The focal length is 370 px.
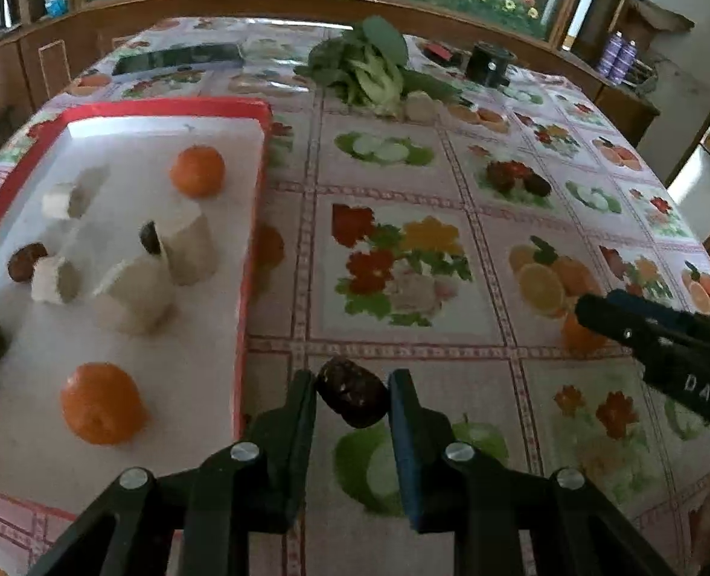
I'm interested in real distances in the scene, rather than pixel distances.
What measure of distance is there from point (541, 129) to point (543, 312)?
31.6 cm

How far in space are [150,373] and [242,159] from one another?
0.170 m

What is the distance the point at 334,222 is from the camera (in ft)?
0.770

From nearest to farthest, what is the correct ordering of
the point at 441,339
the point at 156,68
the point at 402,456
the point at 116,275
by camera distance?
the point at 402,456, the point at 116,275, the point at 441,339, the point at 156,68

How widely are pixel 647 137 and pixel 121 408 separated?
1929 mm

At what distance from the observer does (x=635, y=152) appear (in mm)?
436

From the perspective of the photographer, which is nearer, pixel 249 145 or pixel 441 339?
pixel 441 339

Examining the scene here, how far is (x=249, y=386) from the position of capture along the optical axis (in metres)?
0.163

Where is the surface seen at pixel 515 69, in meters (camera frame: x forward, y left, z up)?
(0.551, -0.297, 0.401)

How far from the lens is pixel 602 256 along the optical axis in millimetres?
276

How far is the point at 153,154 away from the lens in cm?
24.4

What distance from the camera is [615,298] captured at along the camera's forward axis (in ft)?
0.602

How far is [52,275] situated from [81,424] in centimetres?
8.7

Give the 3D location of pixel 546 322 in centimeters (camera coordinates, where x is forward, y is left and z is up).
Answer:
(21.9, -12.5, -2.3)

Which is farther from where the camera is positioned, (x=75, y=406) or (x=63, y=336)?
(x=63, y=336)

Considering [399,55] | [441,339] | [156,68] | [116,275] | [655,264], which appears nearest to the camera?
[116,275]

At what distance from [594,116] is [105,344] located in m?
0.700

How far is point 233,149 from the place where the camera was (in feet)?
0.852

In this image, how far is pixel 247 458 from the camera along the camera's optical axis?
7.4 centimetres

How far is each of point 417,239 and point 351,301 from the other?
0.069 m

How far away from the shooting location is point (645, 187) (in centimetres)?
37.5

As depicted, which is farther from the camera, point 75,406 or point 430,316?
point 430,316

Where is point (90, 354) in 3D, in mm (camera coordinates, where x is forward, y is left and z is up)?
(149, 131, -34)
